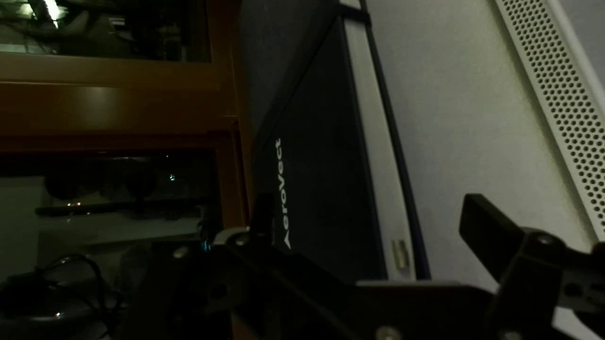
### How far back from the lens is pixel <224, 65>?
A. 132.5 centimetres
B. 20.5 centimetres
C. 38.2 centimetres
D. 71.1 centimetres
C

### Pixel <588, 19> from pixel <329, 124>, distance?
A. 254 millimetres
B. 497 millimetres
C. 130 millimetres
A

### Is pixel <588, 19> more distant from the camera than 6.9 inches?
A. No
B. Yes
B

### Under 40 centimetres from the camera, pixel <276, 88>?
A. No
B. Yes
B

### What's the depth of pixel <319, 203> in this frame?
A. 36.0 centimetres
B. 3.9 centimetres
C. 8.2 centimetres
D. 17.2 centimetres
D

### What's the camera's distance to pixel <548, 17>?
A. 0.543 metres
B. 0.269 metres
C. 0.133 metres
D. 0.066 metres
B

